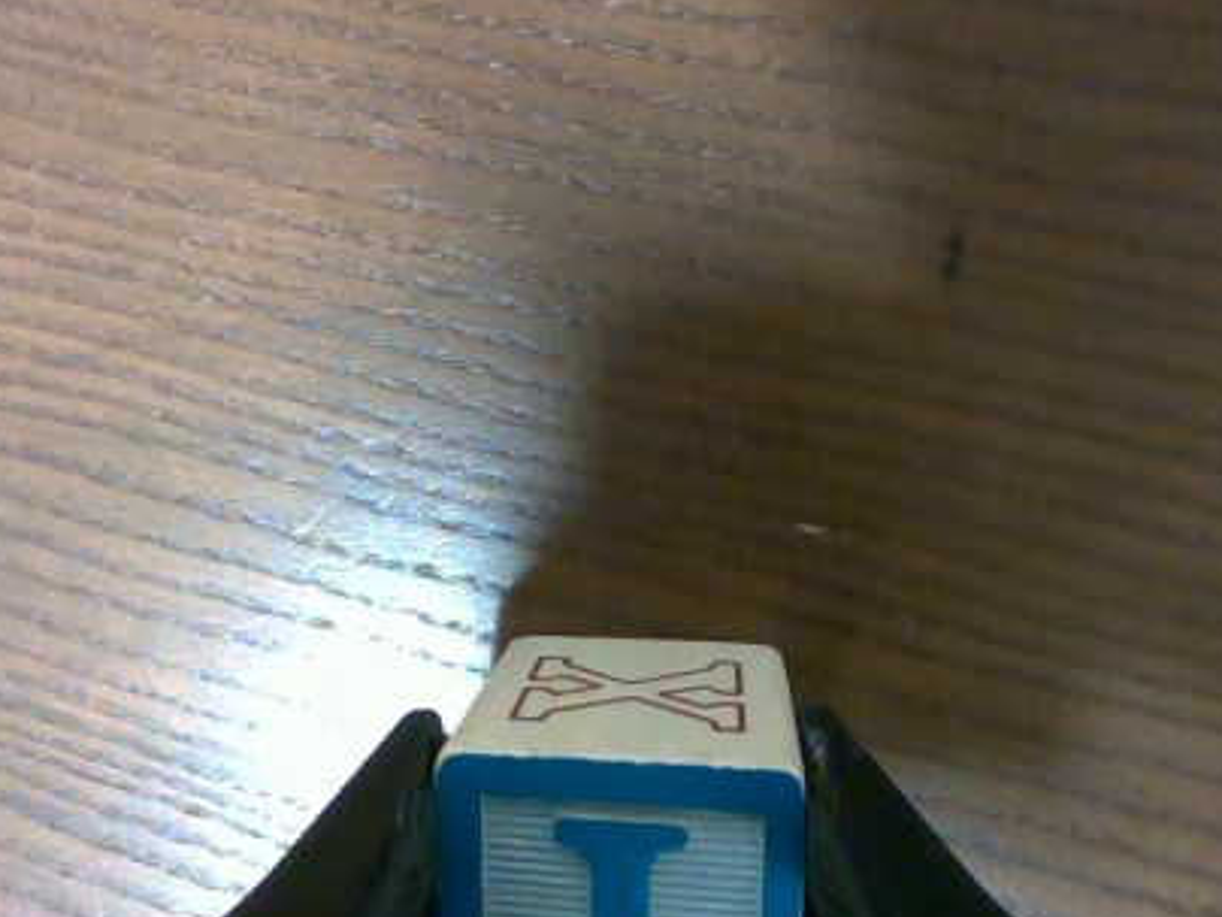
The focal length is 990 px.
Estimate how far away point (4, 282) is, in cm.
11.4
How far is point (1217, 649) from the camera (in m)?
0.10
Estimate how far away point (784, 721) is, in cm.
8.4
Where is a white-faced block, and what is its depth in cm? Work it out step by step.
Location: (621, 773)
Opposite edges: (437, 811), (803, 811)
Size in the image = 803 - 437 = 366 px
Physical size ≈ 2.8 cm
Distance = focal length * physical size / size in the image = 990 * 2.8 / 366 = 7.6 cm
